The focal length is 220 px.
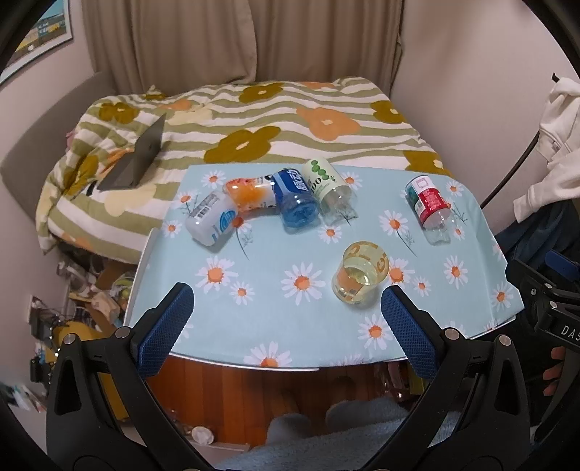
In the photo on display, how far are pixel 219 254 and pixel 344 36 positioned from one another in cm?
159.6

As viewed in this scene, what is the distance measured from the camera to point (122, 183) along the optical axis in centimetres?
69.3

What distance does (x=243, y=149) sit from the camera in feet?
2.62

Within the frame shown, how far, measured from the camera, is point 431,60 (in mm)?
770

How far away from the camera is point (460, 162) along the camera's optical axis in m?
0.78

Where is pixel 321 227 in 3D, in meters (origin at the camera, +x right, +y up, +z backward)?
(0.056, -0.009, -0.380)

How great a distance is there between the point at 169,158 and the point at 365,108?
38.96 inches

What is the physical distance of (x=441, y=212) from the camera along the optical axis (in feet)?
1.10

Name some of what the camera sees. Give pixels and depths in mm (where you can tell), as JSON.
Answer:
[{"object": "daisy-print tablecloth", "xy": [275, 308], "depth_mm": 296}, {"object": "clear yellow-tinted cup", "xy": [359, 276]}, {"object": "laptop", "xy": [139, 156], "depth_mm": 651}, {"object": "red-label bottle", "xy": [431, 207], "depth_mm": 347}]

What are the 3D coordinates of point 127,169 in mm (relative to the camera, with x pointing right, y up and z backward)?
(-686, 222, -751)

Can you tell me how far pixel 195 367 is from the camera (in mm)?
821

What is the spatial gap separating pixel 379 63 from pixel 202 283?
5.531 ft

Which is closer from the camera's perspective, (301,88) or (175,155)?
(175,155)

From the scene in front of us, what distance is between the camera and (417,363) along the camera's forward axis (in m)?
0.07

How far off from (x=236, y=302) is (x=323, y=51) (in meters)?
1.57

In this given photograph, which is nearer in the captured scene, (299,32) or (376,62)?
(299,32)

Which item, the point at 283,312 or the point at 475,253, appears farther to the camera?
the point at 475,253

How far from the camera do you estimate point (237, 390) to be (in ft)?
2.51
